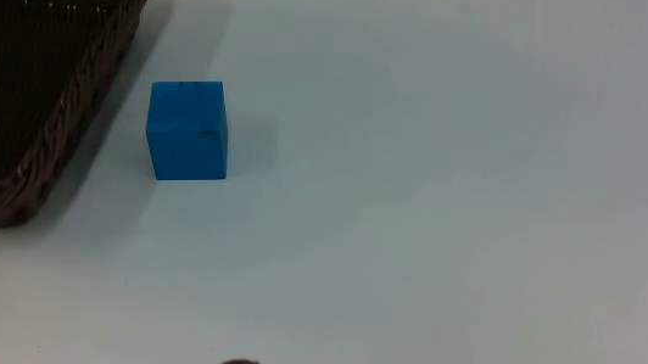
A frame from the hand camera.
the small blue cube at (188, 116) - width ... 2.0 inches.
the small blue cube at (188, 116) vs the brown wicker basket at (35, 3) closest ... The small blue cube.
